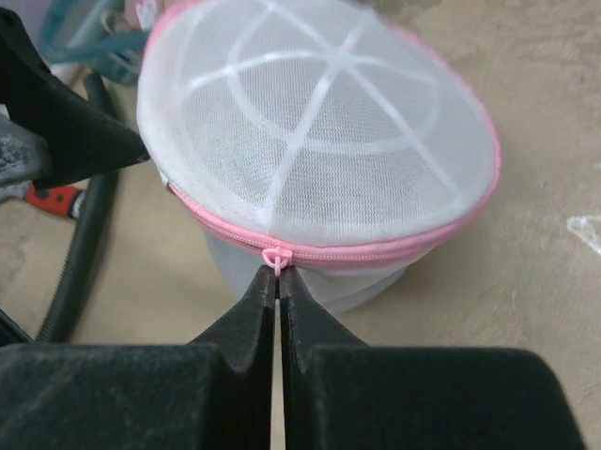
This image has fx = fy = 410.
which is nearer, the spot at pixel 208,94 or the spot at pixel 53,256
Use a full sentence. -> Of the spot at pixel 208,94 and the spot at pixel 53,256, nearest the camera position is the spot at pixel 208,94.
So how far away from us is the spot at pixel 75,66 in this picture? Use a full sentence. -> The spot at pixel 75,66 has a depth from the camera of 0.536 metres.
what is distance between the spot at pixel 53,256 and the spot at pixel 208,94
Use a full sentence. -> The distance separating the spot at pixel 53,256 and the spot at pixel 208,94 is roughly 0.370 metres.
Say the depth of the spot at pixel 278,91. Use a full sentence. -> From where the picture was taken, the spot at pixel 278,91 is about 0.153 metres away.
